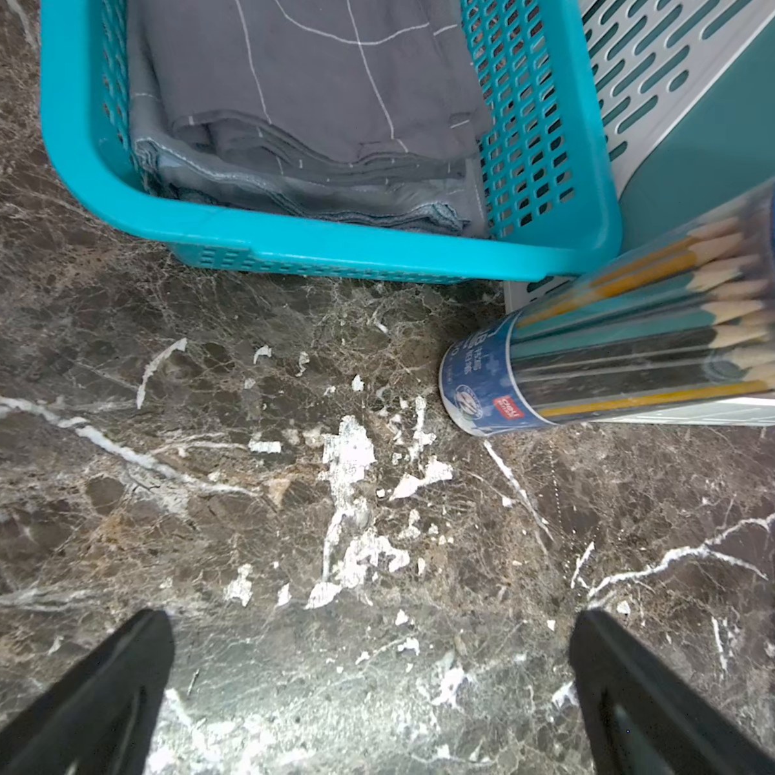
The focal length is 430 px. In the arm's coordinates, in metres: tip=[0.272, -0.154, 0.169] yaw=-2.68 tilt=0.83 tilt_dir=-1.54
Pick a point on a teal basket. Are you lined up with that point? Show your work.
Teal basket: pixel (549, 195)
Where the gripper would land if lowered vertically: (252, 561)
Error right in the image ≈ 0.140 m
Error up in the image ≈ 0.190 m
Image right, in the arm's axes = (cos(yaw), sin(yaw)) = (cos(-2.68), sin(-2.68)) = (-0.895, -0.445)
Image up, in the arm's axes = (-sin(yaw), cos(yaw)) = (0.445, -0.895)
Move = error right × image right + error up × image up = 0.140 × (-0.895, -0.445) + 0.190 × (0.445, -0.895) = (-0.041, -0.232) m
Goal = tip + move = (0.272, -0.154) + (-0.041, -0.232) = (0.231, -0.386) m
Distance to move = √((-0.041)² + (-0.232)²) = 0.236 m
Lined up (within 0.02 m)? 0.236 ≥ 0.02, so no
